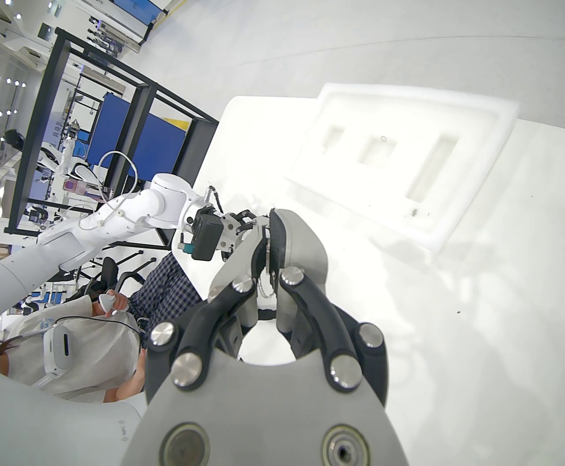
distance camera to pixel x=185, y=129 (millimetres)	2339
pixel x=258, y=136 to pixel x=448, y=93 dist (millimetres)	425
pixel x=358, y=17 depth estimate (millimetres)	1140
